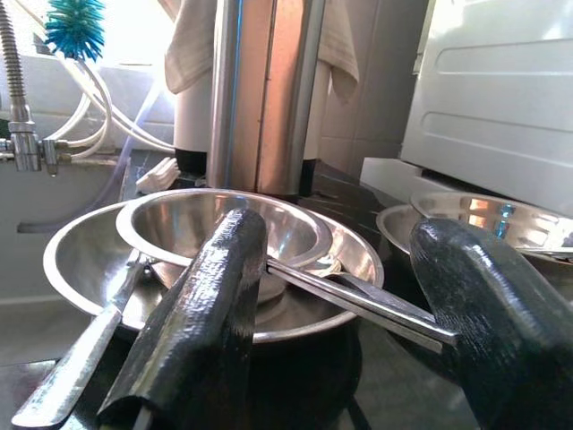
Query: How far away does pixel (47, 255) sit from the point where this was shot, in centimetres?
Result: 17.7 cm.
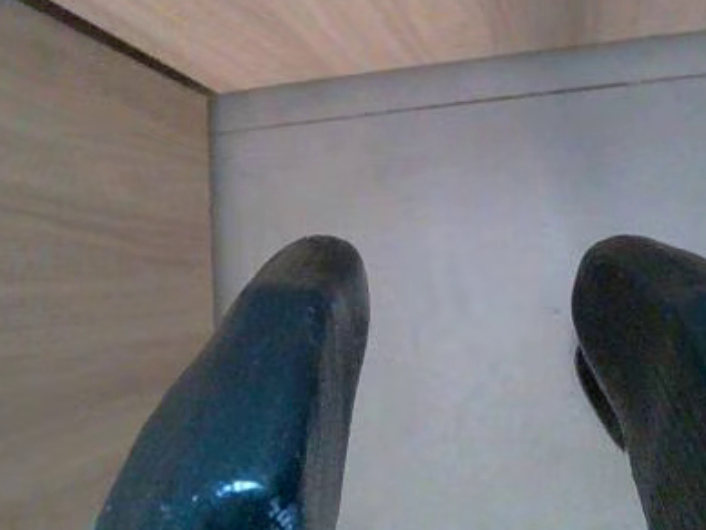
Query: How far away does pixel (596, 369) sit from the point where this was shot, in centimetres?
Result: 9.6 cm.
